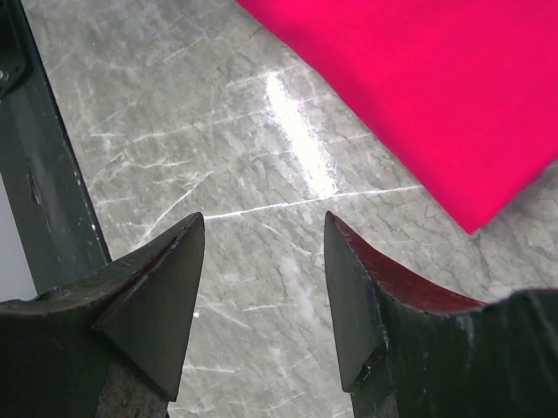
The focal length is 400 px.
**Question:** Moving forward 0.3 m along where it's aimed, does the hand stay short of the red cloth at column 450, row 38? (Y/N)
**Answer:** N

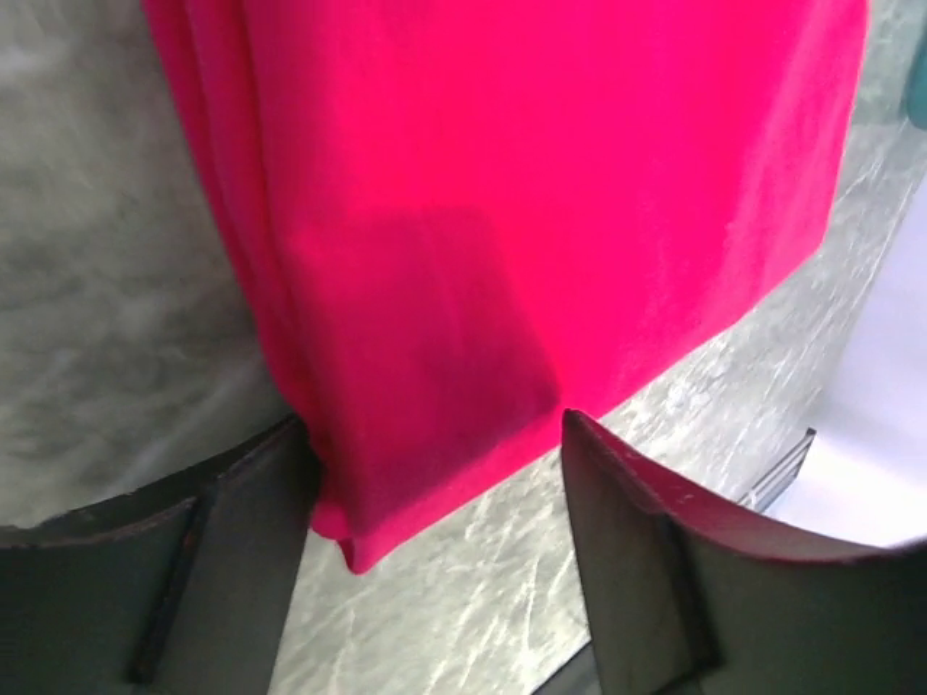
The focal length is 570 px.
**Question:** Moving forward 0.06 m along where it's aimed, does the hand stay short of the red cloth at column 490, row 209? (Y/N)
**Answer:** N

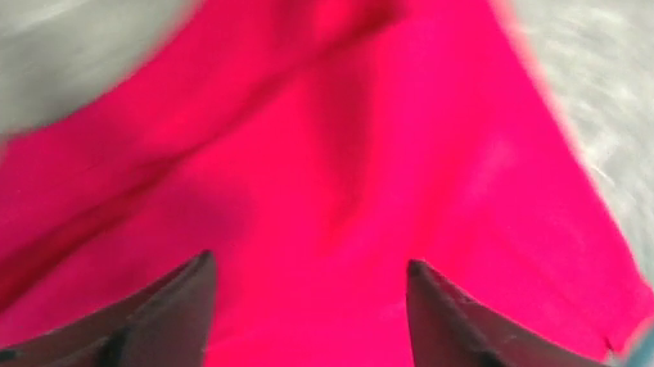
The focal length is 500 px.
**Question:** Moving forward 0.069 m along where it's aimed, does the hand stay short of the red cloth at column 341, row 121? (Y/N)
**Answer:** Y

